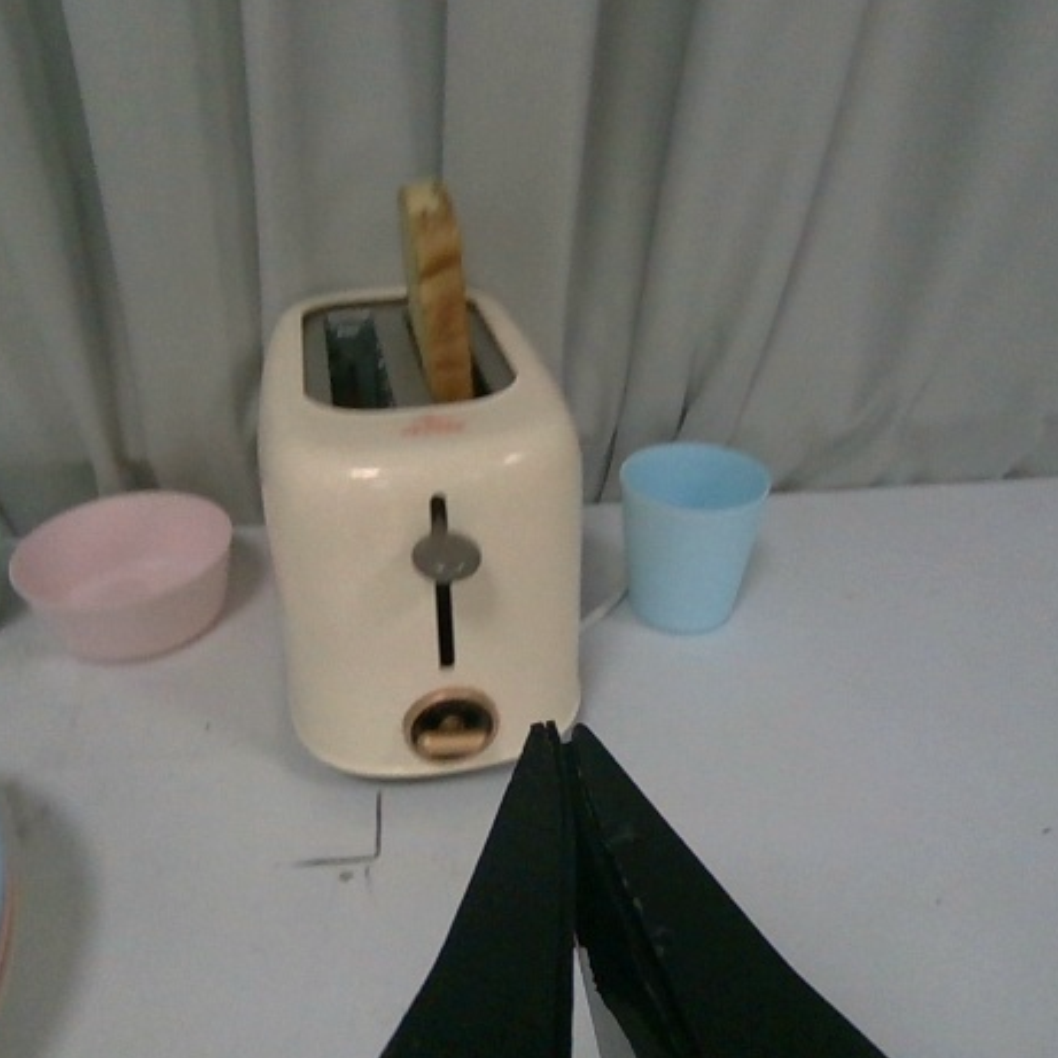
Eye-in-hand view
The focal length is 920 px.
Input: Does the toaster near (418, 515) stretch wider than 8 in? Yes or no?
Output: No.
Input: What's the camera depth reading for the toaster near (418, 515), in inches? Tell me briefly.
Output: Maybe 13.0 in.
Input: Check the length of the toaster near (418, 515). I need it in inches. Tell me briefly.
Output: Probably 7.0 in.
